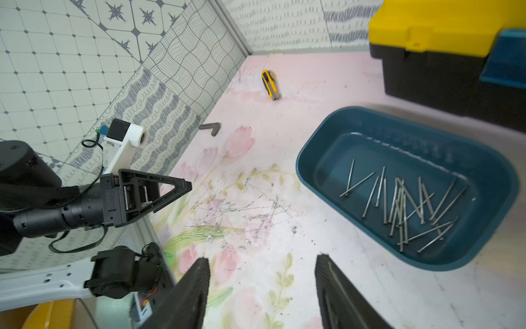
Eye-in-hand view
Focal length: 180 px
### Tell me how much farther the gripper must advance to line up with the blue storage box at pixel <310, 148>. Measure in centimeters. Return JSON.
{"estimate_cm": 27.0}

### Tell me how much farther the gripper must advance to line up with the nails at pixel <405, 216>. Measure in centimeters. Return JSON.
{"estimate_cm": 15.1}

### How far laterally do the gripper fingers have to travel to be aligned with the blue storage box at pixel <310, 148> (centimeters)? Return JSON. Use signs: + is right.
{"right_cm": 9.5}

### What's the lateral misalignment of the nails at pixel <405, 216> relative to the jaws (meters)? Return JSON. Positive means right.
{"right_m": 0.215}

